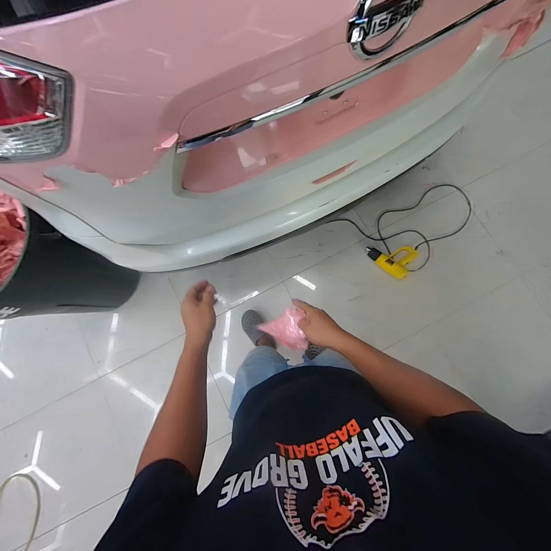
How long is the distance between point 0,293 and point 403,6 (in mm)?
1229

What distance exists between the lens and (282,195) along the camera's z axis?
29.80 inches

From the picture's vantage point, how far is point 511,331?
47.03 inches

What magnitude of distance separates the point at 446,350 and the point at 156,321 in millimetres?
1720

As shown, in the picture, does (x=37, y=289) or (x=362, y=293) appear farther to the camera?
(x=362, y=293)

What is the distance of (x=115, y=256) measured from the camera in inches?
30.85

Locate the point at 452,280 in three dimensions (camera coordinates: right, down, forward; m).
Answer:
(0.986, 0.026, 1.332)

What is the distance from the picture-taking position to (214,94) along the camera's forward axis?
36.1 centimetres

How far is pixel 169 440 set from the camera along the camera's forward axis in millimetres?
377

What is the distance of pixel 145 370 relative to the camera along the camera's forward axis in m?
1.562

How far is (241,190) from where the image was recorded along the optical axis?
2.245 feet

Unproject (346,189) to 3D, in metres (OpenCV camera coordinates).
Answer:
(0.236, -0.287, 0.799)

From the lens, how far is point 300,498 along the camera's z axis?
224 mm

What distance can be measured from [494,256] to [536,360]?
550mm

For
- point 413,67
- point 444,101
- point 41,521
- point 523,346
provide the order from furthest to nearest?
point 41,521
point 523,346
point 444,101
point 413,67

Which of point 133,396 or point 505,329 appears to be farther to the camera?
point 133,396

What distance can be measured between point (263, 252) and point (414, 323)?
3.006 ft

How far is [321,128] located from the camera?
0.594m

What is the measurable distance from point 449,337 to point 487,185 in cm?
100.9

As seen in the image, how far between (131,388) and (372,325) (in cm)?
153.6

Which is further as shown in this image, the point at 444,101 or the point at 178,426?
the point at 444,101

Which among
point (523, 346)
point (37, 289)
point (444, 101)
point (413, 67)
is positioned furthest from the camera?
point (523, 346)

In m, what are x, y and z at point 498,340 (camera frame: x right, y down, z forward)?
(1.115, 0.325, 1.195)
